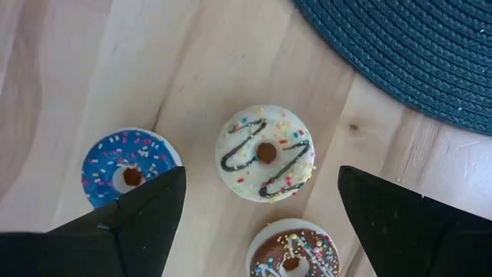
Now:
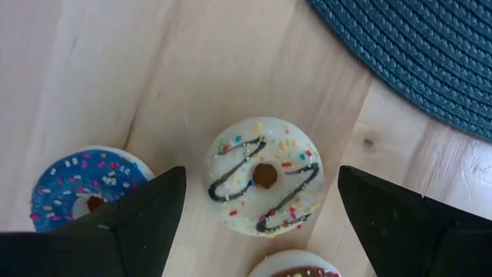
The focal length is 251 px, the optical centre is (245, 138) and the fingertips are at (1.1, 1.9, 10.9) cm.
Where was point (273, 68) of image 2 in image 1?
[273, 65]
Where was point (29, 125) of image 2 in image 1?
[79, 110]
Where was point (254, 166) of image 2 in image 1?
[258, 144]
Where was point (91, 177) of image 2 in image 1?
[129, 150]
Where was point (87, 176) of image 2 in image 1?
[126, 150]
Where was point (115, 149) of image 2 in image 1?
[146, 130]
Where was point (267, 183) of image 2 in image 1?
[268, 159]
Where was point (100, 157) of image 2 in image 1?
[135, 135]
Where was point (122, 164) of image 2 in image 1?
[153, 141]
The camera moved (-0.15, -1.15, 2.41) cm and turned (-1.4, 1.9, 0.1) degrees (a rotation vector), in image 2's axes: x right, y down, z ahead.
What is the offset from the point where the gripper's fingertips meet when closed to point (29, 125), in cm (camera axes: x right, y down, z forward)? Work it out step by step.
Same point in image 1: (79, 110)
Lens distortion: small
With the camera's turn undone = (79, 110) rotated by (1.4, -1.9, -0.1) degrees = (66, 103)
Disparity in x = 66 - 29 = 37 px
Pixels from centre = 66 - 245 = -179 px
Depth = (focal length * move right - pixels from centre * move ahead) / disparity = (251 * (-0.15) - (-179) * 2.41) / 37 = (-37.65 - (-431.39)) / 37 = 393.74 / 37 = 10.6 cm
Right of the camera = (x - centre x) * depth / focal length = (29 - 245) * 10.6 / 251 = -9.1 cm
Down from the camera = (y - centre y) * depth / focal length = (125 - 138) * 10.6 / 251 = -0.5 cm
From the fingertips = (right, down, depth) - fingertips = (-9.1, -0.5, 10.6) - (1.1, 1.9, 10.9) = (-10.2, -2.4, -0.3) cm
Would the fingertips close on that exact spot? no
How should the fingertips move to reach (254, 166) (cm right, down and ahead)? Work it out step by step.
Same point in image 1: (258, 144)
Lens distortion: small
With the camera's turn undone = (258, 144) rotated by (1.4, -1.9, -0.1) degrees = (250, 138)
Disparity in y = 138 - 166 = -28 px
Pixels from centre = 138 - 138 = 0 px
Depth = (focal length * move down - pixels from centre * move ahead) / disparity = (251 * (-1.15) - 0 * 2.41) / (-28) = (-288.65 - 0) / (-28) = -288.65 / (-28) = 10.3 cm
Right of the camera = (x - centre x) * depth / focal length = (254 - 245) * 10.3 / 251 = 0.4 cm
Down from the camera = (y - centre y) * depth / focal length = (166 - 138) * 10.3 / 251 = 1.1 cm
From the fingertips = (right, down, depth) - fingertips = (0.4, 1.1, 10.3) - (1.1, 1.9, 10.9) = (-0.7, -0.8, -0.6) cm
Would the fingertips close on that exact spot? yes
